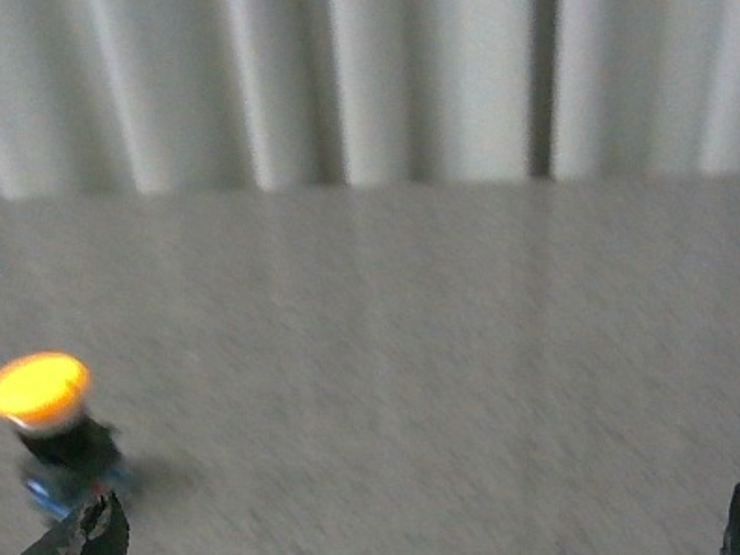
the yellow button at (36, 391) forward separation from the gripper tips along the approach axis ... 16.3 centimeters.
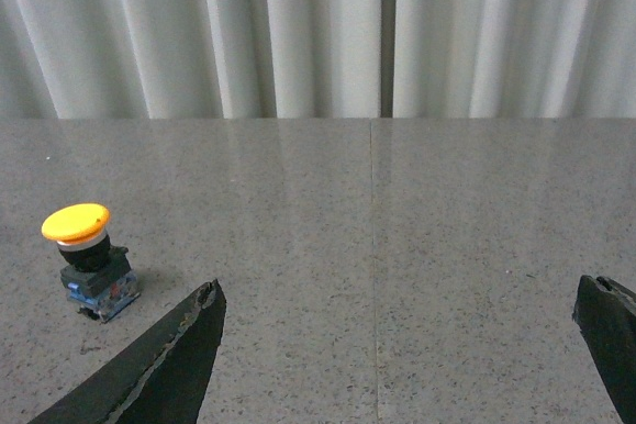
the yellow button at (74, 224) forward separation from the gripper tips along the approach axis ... 14.8 centimeters.
